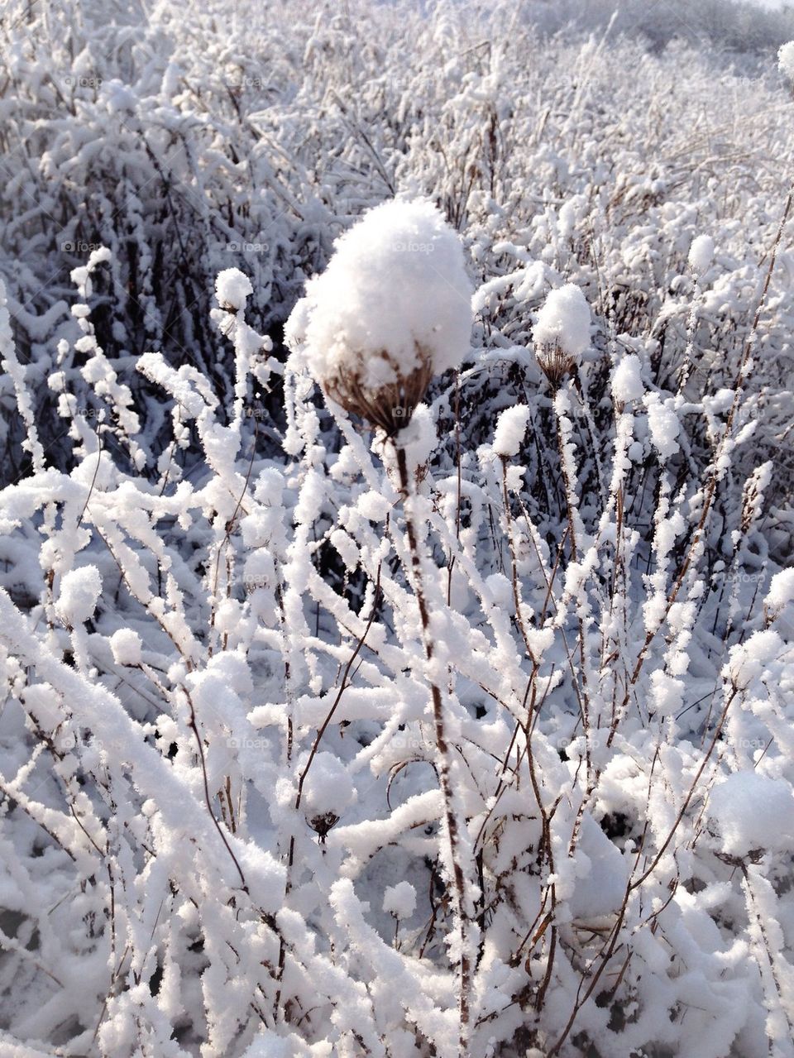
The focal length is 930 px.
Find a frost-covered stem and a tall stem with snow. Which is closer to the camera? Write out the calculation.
Frost-covered stem: at (573, 535), depth ≈ 62.1 cm
Tall stem with snow: at (444, 753), depth ≈ 34.1 cm
Comparison: 34.1 < 62.1
Closer to the camera: tall stem with snow
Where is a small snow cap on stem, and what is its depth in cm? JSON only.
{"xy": [385, 313], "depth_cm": 29.3}
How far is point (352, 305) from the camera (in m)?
0.30
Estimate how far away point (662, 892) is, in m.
0.59
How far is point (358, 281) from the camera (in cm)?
30.0
